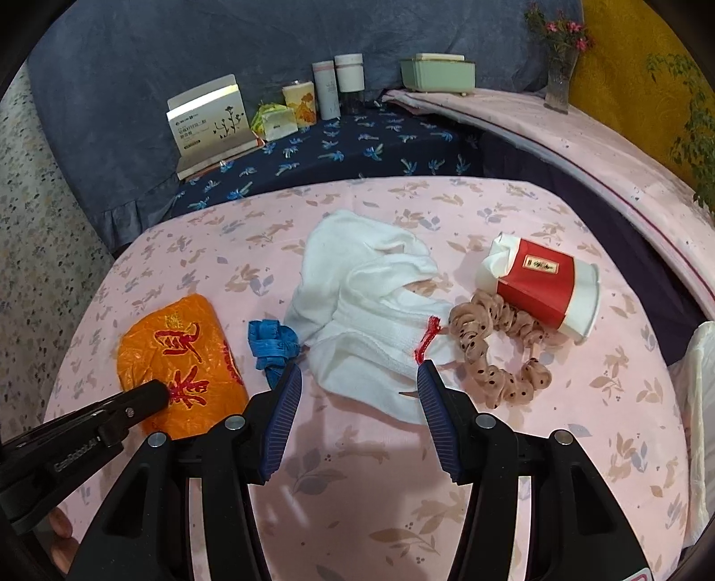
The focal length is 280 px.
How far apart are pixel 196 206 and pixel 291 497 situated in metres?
0.48

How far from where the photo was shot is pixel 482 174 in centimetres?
62.7

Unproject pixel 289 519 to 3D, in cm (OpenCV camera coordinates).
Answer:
(-3.8, 11.9, 11.1)

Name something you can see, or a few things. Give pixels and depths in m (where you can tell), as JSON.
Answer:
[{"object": "white cloth", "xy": [367, 305], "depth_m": 0.166}, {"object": "green case", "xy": [435, 74], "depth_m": 0.538}, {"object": "flower vase", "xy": [558, 85]}, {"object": "tipped red-and-white paper cup", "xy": [540, 286], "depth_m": 0.152}, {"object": "blue strap", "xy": [270, 342], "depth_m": 0.159}, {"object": "spotted scrunchie", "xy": [496, 352], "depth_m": 0.162}]

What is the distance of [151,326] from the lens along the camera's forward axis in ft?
0.50

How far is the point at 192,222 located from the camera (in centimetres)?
33.6

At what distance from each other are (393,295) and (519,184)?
0.27 metres

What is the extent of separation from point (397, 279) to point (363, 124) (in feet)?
2.06

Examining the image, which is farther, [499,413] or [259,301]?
[259,301]

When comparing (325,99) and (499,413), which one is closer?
(499,413)

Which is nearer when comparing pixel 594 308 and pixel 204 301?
pixel 594 308

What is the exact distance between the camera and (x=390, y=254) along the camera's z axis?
0.19m

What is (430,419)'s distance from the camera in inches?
3.86

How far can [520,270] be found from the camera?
171mm

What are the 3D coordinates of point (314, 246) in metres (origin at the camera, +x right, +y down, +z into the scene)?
(-0.028, -0.034, 0.170)

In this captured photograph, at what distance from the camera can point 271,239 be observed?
0.26 metres

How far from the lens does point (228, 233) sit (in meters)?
0.29

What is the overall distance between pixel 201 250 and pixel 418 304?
0.24m
